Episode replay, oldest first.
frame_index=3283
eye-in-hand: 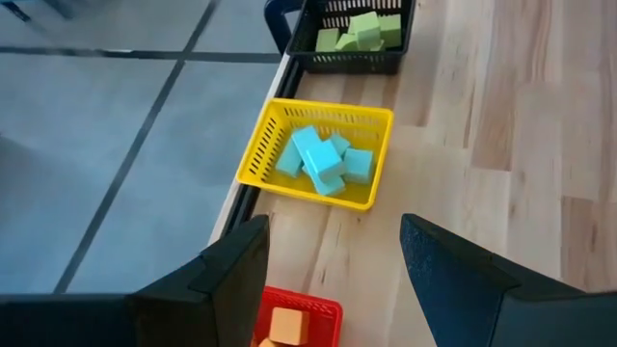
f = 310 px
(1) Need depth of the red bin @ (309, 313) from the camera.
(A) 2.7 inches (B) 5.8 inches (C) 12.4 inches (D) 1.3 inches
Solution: C
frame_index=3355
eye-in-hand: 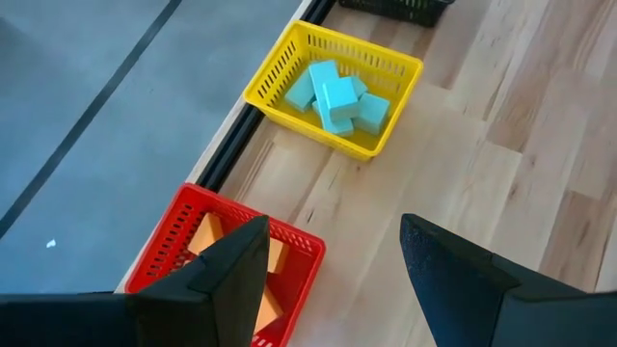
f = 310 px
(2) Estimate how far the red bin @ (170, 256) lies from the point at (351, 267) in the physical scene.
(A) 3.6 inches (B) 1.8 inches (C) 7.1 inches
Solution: C
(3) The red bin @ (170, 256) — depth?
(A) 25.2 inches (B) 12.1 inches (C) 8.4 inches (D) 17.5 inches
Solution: B
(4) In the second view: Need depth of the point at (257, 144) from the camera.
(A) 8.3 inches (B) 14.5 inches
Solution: B
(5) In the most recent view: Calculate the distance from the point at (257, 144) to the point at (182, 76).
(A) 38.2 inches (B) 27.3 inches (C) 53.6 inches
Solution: C
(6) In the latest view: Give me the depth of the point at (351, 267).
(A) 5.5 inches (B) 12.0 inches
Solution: B
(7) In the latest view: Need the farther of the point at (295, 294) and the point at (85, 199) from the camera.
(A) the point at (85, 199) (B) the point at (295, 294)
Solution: A
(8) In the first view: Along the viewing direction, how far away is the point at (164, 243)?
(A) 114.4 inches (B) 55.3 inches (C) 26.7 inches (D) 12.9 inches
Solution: B
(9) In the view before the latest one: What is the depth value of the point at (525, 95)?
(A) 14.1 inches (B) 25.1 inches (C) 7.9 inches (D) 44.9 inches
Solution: A
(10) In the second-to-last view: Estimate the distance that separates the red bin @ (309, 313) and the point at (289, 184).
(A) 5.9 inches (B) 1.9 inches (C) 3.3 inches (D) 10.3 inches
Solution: A
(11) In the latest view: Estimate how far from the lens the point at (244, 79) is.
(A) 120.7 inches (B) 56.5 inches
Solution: B
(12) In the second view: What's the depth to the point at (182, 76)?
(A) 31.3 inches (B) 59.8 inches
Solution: B
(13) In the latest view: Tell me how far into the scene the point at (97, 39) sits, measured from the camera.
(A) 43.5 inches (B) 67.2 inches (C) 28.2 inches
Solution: B
